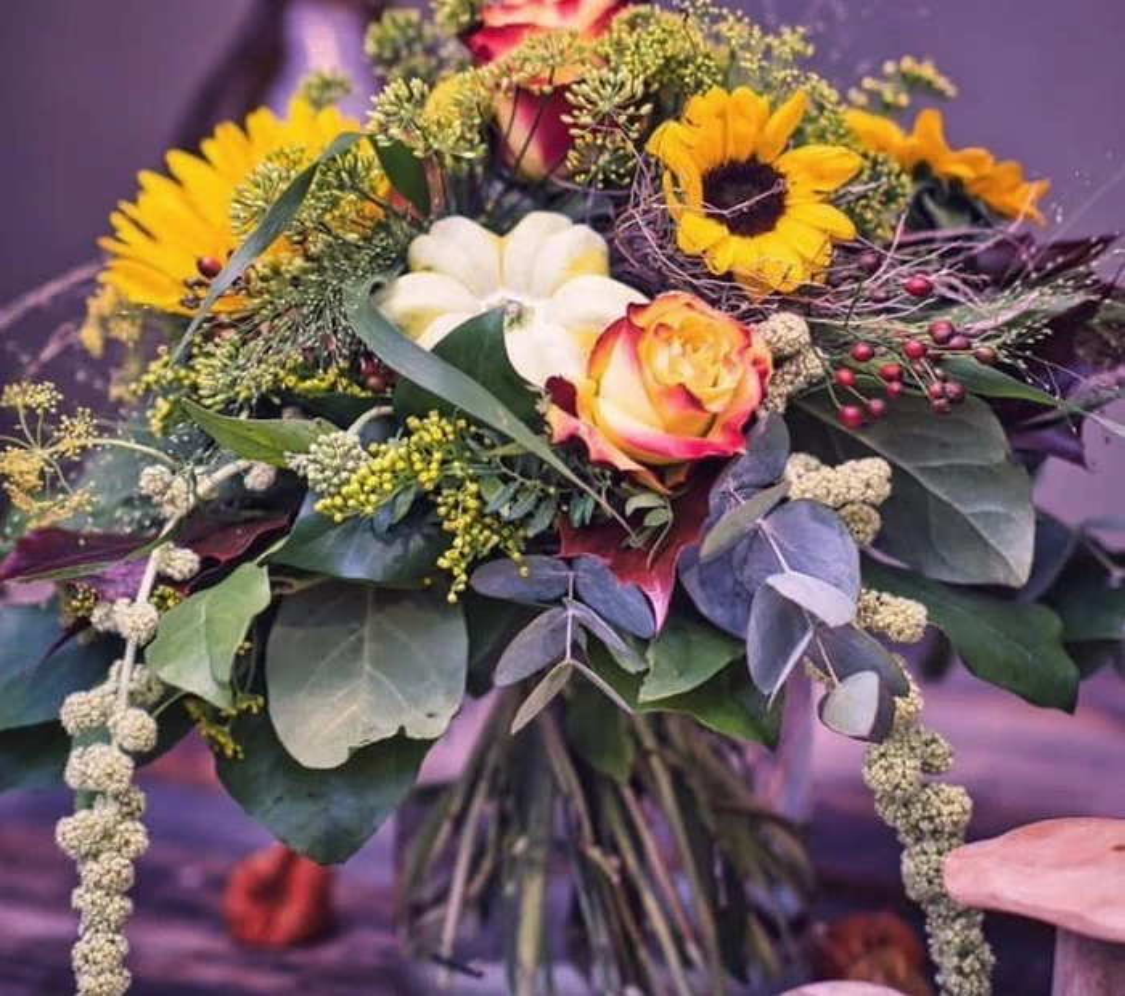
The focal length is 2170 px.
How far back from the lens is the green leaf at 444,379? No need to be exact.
739 millimeters

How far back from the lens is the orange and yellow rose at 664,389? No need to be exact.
759 millimeters

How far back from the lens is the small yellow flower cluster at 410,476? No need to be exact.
781 millimeters

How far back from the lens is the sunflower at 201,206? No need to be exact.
897 millimeters

